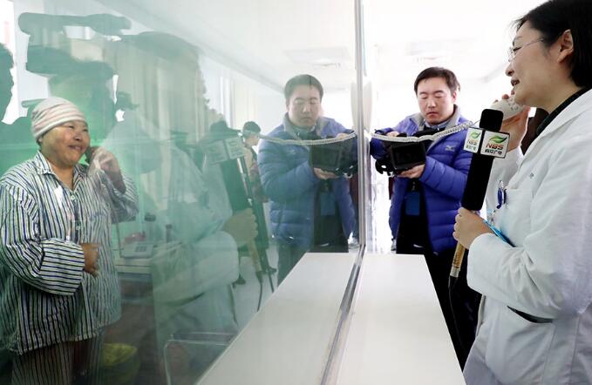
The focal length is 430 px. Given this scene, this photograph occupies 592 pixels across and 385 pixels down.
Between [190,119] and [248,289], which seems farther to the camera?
[248,289]

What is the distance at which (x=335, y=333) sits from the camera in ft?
2.94

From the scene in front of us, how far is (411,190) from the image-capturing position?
1926mm

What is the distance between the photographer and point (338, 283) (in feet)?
3.23

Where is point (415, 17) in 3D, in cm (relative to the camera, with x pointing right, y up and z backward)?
(127, 186, -456)

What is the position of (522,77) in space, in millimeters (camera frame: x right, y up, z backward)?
(470, 238, -886)

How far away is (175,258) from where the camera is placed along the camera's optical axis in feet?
0.83

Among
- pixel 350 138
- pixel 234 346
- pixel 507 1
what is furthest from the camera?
pixel 507 1

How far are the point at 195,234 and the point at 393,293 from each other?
1078mm

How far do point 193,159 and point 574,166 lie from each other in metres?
0.63

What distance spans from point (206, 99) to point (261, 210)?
0.15 meters

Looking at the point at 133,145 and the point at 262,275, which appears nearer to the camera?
the point at 133,145

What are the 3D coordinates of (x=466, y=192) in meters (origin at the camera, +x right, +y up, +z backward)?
(0.41, 0.00, -1.04)

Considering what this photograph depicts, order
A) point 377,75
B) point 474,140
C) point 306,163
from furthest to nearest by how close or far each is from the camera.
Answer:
point 377,75, point 474,140, point 306,163

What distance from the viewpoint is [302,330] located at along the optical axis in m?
0.59

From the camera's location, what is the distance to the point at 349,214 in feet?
4.46

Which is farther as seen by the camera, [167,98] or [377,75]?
[377,75]

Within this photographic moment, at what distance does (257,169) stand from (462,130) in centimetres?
169

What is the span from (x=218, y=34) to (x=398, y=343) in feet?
2.67

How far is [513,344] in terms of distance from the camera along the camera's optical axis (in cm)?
85

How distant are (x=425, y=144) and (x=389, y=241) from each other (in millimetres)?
1811

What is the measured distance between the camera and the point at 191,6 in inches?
10.6

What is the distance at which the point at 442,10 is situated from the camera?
4375 millimetres
